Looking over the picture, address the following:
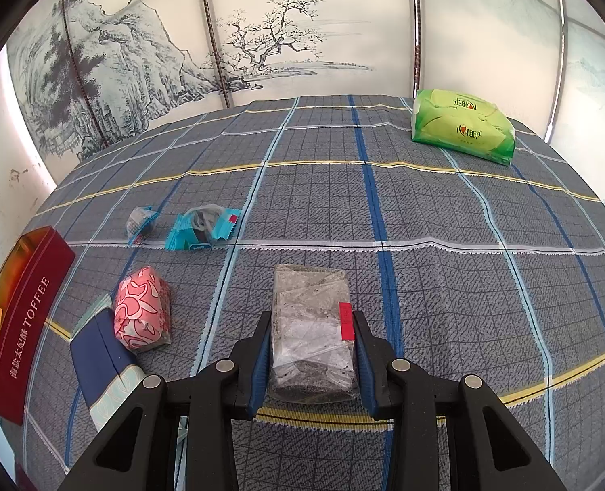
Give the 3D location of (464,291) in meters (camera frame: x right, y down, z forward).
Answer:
(0.099, 0.028, 0.128)

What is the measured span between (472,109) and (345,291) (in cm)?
28.8

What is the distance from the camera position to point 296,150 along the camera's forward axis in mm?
269

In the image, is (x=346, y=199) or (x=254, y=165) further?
(x=254, y=165)

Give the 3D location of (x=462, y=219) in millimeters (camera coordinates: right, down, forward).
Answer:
(127, -22, 168)

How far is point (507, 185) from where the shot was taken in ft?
0.64

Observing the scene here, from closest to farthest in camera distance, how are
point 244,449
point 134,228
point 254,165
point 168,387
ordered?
point 168,387 < point 244,449 < point 134,228 < point 254,165

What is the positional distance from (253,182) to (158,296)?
5.49 inches

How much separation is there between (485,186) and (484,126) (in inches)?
3.42

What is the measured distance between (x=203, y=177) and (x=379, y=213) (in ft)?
0.63

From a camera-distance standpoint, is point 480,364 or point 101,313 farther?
point 101,313

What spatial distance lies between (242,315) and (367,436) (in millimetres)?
95

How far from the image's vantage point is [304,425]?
9.3 cm

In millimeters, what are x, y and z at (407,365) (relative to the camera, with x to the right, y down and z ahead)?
(36, 41, 73)

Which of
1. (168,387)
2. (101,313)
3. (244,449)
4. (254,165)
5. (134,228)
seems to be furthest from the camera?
(254,165)

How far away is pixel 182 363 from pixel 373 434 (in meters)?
0.11

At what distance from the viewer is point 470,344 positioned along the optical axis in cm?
10.5

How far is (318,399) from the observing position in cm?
8.8

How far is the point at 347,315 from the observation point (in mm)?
103

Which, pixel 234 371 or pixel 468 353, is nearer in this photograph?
pixel 234 371

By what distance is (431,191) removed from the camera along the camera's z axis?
19.5 cm

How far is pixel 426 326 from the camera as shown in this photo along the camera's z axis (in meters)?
0.12

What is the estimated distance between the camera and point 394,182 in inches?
8.16
